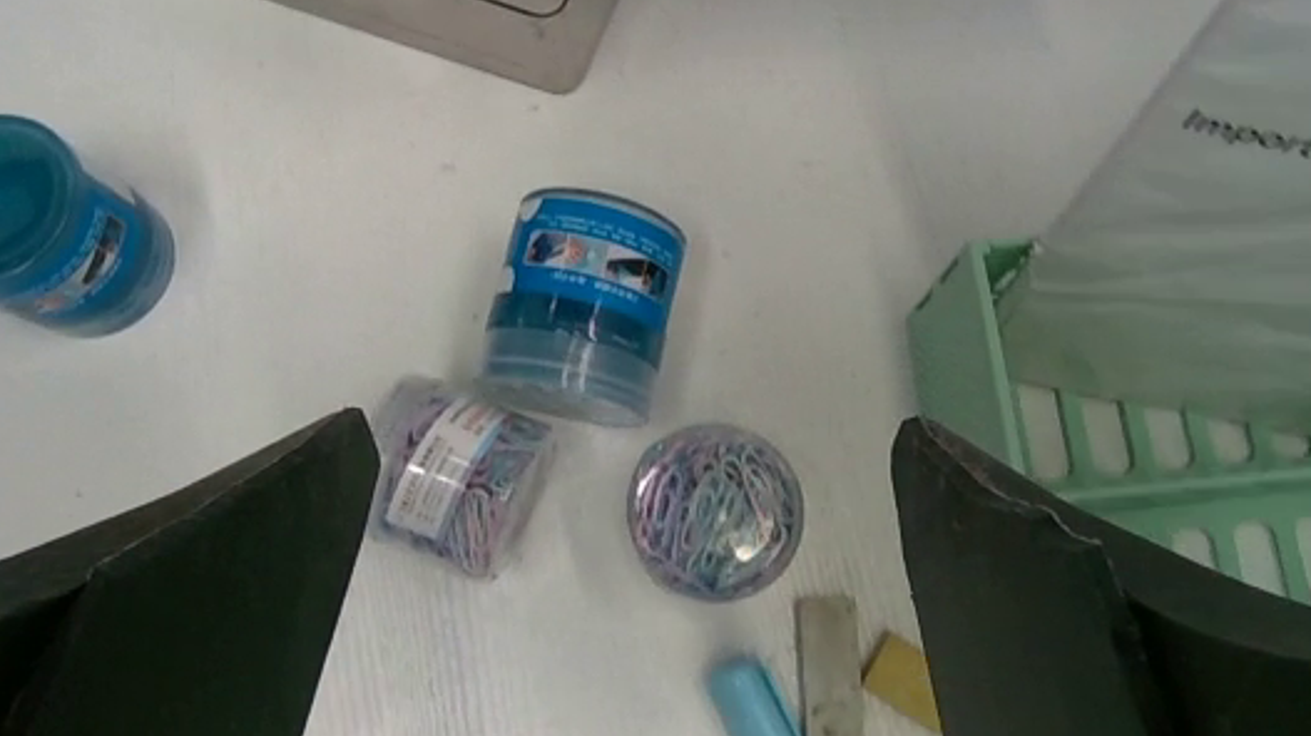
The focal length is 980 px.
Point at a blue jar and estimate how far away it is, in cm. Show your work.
Pixel: (1, 217)
Edges: (1, 307), (68, 147)
Apparent size = √((68 − 1)² + (307 − 147)²) = 173 px
Real size ≈ 6.1 cm
Depth = focal length × real size / apparent size = 980 × 6.1 / 173 = 34.6 cm
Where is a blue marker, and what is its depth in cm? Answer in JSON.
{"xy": [740, 685], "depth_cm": 33.6}
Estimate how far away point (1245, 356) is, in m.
0.33
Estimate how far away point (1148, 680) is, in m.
0.07
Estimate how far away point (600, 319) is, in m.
0.33
